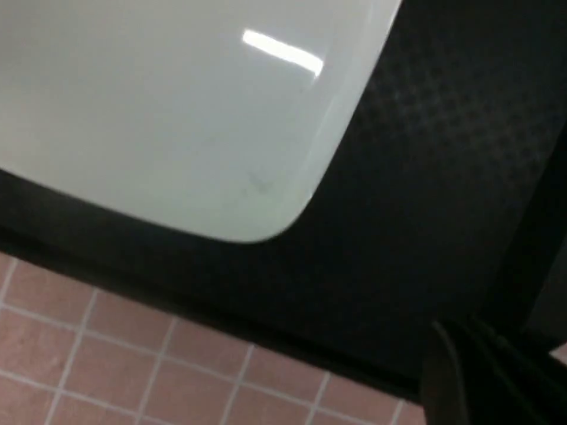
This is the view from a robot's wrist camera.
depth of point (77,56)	0.294 m
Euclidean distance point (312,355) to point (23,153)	0.198 m
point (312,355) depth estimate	0.309 m
